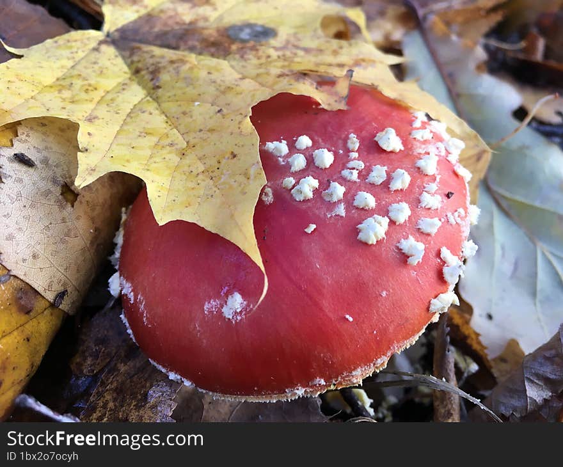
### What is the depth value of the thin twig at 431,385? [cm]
20.3 centimeters.

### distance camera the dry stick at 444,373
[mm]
218 millimeters.

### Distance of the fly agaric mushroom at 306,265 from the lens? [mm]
178 millimeters.

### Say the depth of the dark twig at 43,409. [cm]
18.4 centimeters.

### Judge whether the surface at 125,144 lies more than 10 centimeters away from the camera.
Yep.

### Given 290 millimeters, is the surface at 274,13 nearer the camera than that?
Yep.

